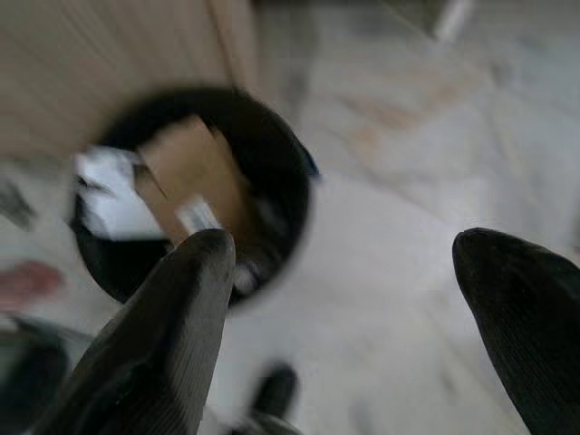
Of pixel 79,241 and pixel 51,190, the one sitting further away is pixel 51,190.
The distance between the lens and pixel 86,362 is 5.7 centimeters.
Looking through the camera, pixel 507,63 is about 84.0 centimeters away.
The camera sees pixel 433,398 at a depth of 66.6 centimeters.
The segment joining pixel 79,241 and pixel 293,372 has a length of 43.1 centimeters.
